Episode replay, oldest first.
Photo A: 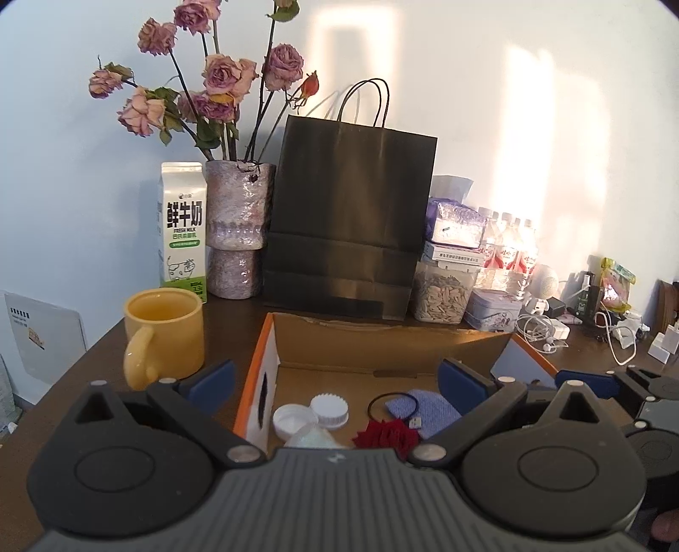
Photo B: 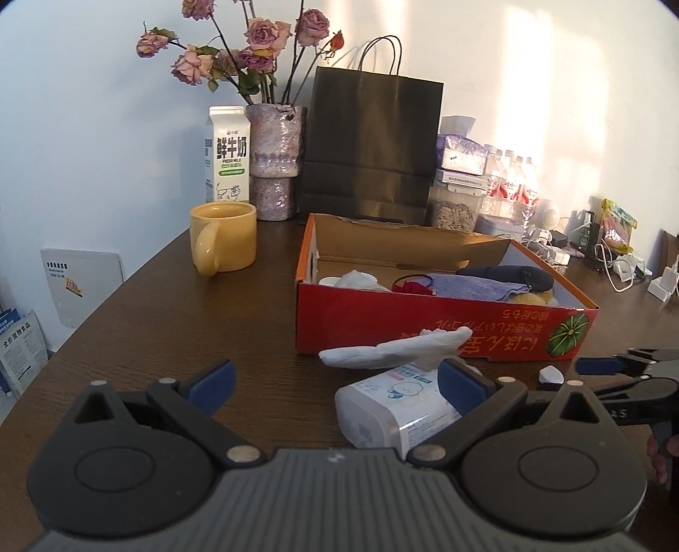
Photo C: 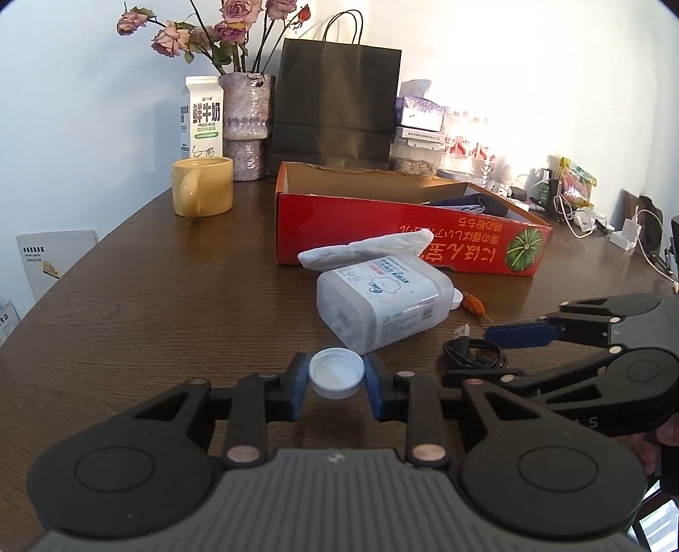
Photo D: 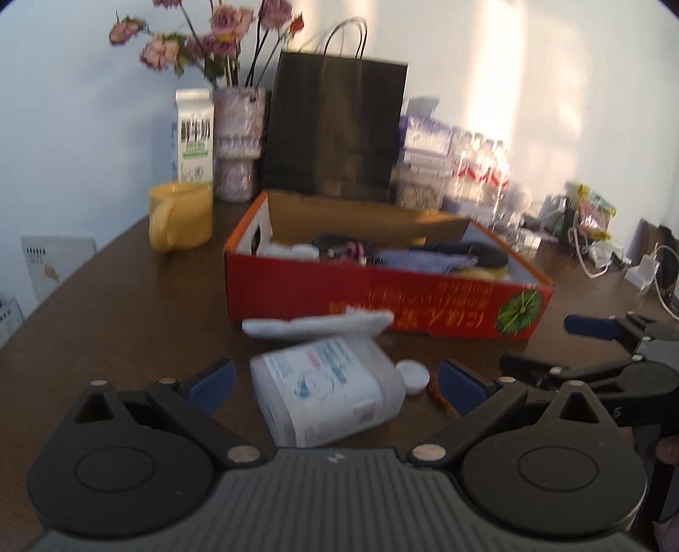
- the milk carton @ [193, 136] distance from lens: 50.0 cm.
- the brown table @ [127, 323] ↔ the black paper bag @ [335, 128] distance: 50.5 cm.
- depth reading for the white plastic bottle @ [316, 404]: 16.7 cm.
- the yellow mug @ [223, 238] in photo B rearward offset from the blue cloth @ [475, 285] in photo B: 5.2 cm.
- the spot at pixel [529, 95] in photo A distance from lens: 54.1 cm.
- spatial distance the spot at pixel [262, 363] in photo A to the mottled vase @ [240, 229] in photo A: 29.1 cm.
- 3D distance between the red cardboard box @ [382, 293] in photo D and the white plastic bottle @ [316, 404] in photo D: 12.5 cm.
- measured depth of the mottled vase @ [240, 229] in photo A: 49.9 cm.
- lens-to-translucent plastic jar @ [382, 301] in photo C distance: 19.7 cm.
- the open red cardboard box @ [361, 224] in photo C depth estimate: 29.3 cm.
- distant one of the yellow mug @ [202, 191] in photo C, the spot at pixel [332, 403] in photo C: The yellow mug @ [202, 191] in photo C.
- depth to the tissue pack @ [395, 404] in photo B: 17.0 cm.
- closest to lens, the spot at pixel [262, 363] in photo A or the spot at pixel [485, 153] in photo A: The spot at pixel [262, 363] in photo A.
